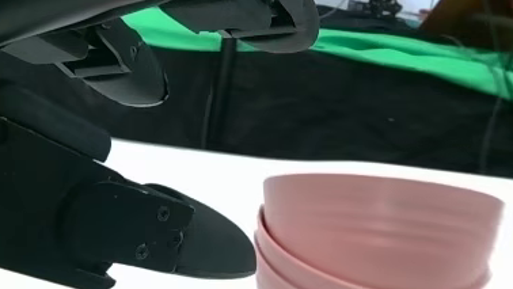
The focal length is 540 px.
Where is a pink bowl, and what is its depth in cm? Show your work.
Position in the image: (398, 235)
Endpoints: (264, 219), (491, 246)
Span in pixels = sqrt((491 - 264)**2 + (246 - 219)**2) = 229 px
Real span ~ 10.3 cm
Depth = focal length * real span / span in pixels = 540 * 10.3 / 229 = 24.3 cm
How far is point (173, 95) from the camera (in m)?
0.842
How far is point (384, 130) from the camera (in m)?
0.883
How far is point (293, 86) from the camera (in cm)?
86.7
